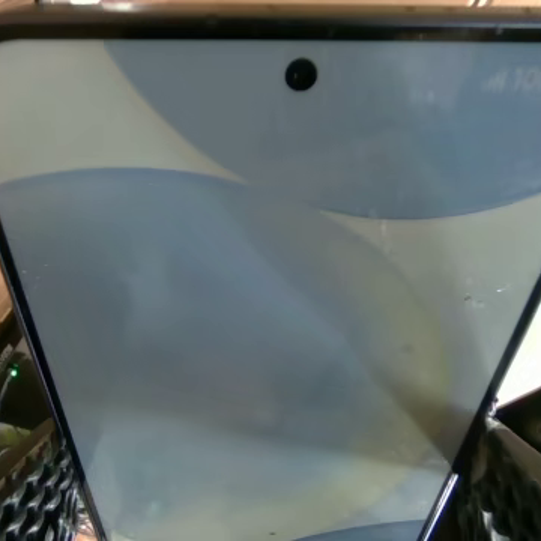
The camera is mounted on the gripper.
1. I need to point straight at the phone located at [283, 181]. How much left/right, how much up/down?
1. right: 1 centimetre, then up: 6 centimetres
2. right: 1 centimetre, then down: 6 centimetres
1
